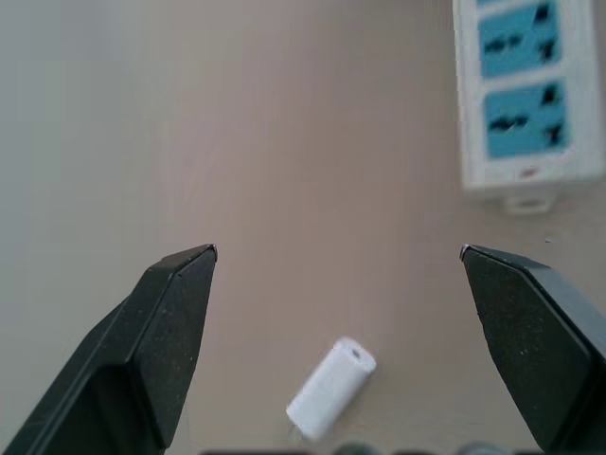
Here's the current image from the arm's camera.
what depth is the point at (184, 353) at
Answer in m. Answer: 0.077m
what depth is the point at (503, 290) at
Answer in m. Answer: 0.082m
what depth is the point at (470, 277) at
Answer in m. Answer: 0.097m
what depth is the point at (321, 398) at
Answer in m. Answer: 0.218m
what depth is the point at (550, 289) at
Answer in m. Answer: 0.070m
what depth is the point at (335, 411) at
Answer in m. Answer: 0.218m
Calculate the distance from the point at (470, 277) to the point at (503, 290). Answer in m. Answer: 0.016m
